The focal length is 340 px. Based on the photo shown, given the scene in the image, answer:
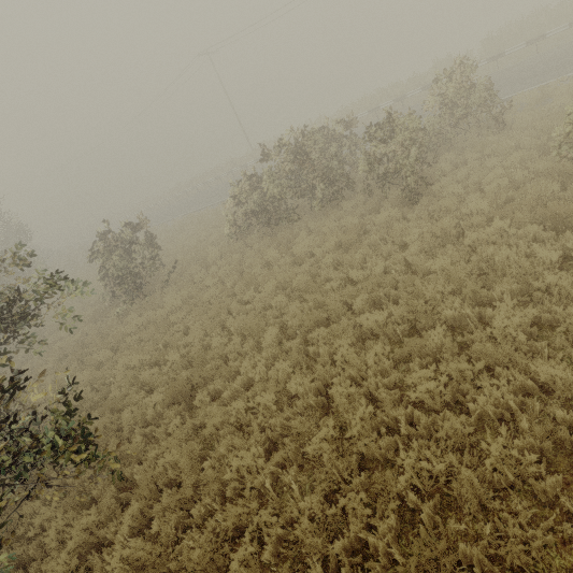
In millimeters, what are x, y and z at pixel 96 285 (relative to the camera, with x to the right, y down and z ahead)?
(-12192, -154, 22535)

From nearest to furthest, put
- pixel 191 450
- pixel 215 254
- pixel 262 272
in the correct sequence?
pixel 191 450, pixel 262 272, pixel 215 254

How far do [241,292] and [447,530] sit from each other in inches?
341

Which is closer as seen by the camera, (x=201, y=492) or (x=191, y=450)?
(x=201, y=492)

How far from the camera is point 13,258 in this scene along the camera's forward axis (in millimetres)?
7280

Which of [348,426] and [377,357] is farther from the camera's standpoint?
[377,357]

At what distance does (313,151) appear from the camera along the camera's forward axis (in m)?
13.5

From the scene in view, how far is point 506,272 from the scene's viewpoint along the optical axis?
253 inches

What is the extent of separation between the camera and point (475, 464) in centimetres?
422

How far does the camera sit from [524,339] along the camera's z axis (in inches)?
202

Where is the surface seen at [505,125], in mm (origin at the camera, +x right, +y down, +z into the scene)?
(8012, -5906, 11958)

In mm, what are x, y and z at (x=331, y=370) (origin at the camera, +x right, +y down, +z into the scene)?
(889, 1605, 6780)

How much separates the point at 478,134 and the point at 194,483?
14433mm

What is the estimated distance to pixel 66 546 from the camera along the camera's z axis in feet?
20.9

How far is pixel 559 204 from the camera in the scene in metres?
7.07

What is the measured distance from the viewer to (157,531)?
5.96m

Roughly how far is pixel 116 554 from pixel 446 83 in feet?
51.0

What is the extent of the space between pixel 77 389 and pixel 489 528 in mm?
11406

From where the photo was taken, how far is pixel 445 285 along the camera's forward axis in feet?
21.8

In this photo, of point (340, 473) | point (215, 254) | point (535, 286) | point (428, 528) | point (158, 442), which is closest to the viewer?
point (428, 528)

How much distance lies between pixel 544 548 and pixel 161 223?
34042 millimetres

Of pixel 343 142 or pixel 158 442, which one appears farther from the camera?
pixel 343 142
